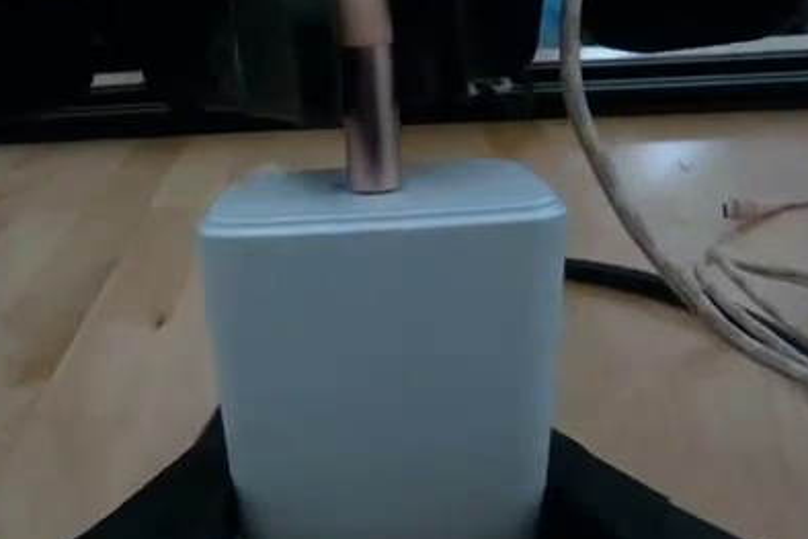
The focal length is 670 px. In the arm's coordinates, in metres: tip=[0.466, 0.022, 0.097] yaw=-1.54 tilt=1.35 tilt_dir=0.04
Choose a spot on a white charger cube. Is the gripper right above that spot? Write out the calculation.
White charger cube: at (388, 371)
Where the gripper would land: (374, 446)
Gap right in the image: about -0.001 m
Gap up in the image: about -0.022 m (as if seen from straight overhead; perspective puts the point's pixel above the landing spot)
Image right, in the arm's axes = (cos(yaw), sin(yaw)) = (cos(-1.54), sin(-1.54)) = (0.031, -1.000)
Image up, in the arm's axes = (-sin(yaw), cos(yaw)) = (1.000, 0.031)
Move = gap right * image right + gap up * image up = -0.001 * (0.031, -1.000) + (-0.022) * (1.000, 0.031) = (-0.022, 0.000) m
Goal = tip + move = (0.466, 0.022) + (-0.022, 0.000) = (0.444, 0.022) m
Length of the move = sqrt((-0.022)^2 + 0.000^2) = 0.022 m
Lined up (within 0.02 m)? 0.022 >= 0.02, so no
